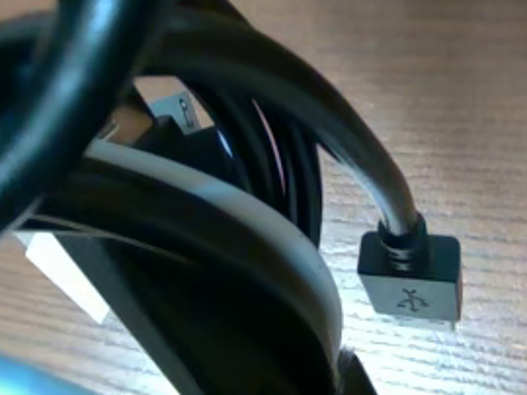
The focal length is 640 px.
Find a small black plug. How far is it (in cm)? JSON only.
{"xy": [406, 264], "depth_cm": 11.6}
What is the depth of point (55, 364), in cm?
24.6
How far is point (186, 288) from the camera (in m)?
0.078
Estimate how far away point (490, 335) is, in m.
0.202
